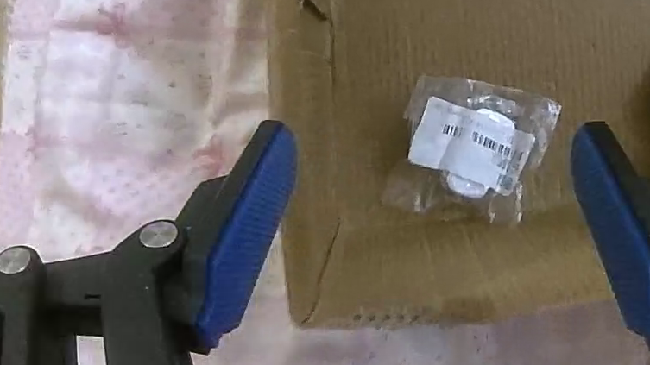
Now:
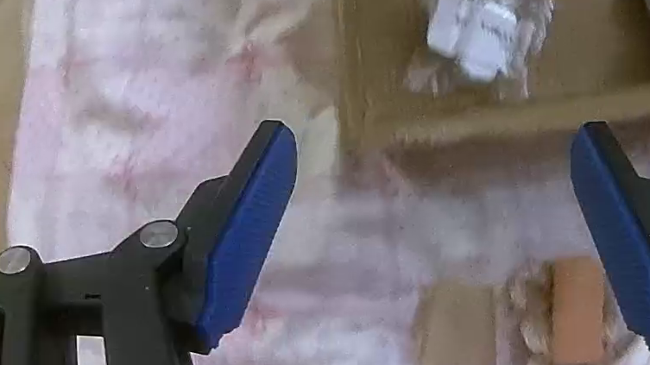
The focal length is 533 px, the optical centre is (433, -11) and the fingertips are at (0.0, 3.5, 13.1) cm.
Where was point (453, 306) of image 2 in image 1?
out of view
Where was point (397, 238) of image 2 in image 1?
[366, 364]
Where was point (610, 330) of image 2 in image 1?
out of view
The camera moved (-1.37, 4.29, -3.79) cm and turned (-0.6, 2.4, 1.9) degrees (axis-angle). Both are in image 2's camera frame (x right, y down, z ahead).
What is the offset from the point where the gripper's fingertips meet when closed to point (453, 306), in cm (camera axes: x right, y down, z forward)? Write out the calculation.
Same point in image 1: out of view, so can't triangulate
Depth ≈ 20.2 cm
Right of the camera ≈ 0.9 cm
Down from the camera ≈ 13.8 cm
Offset = (right, down, depth) − fingertips = (0.9, 13.8, 20.2) − (0.0, 3.5, 13.1) = (0.9, 10.3, 7.1) cm
Between the fingers? no
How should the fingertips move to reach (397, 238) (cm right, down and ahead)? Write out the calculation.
Same point in image 1: (366, 364)
Lens distortion: too large to triangulate
Depth ≈ 21.4 cm
Right of the camera ≈ -1.6 cm
Down from the camera ≈ 10.9 cm
Offset = (right, down, depth) − fingertips = (-1.6, 10.9, 21.4) − (0.0, 3.5, 13.1) = (-1.6, 7.4, 8.3) cm
Between the fingers? no
